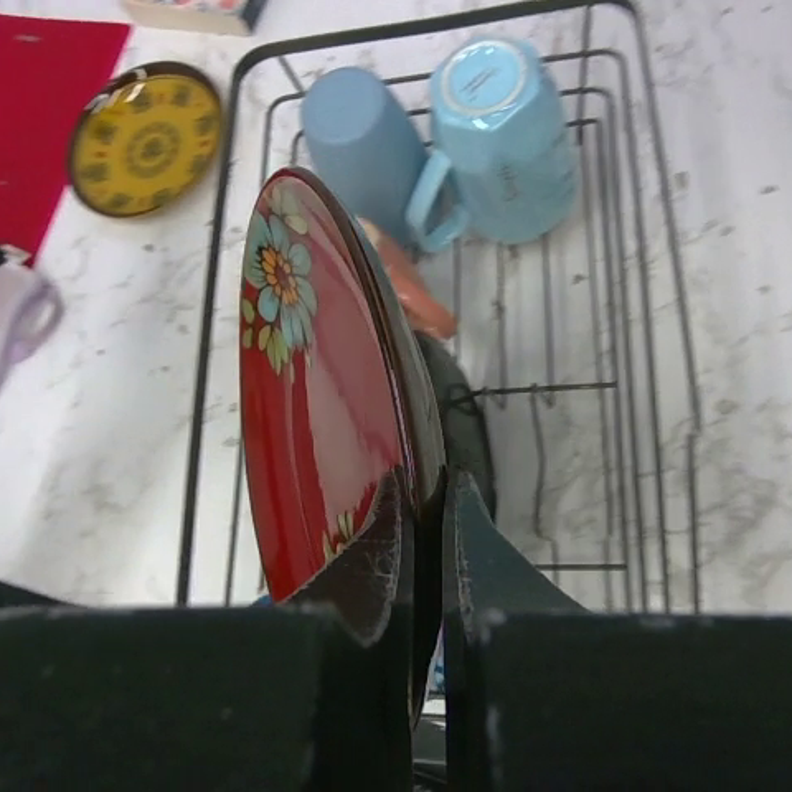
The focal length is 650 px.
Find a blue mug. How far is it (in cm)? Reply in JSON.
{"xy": [504, 152], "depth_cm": 35.0}
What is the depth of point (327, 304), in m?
0.174
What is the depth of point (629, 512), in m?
0.397
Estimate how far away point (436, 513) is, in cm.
11.8
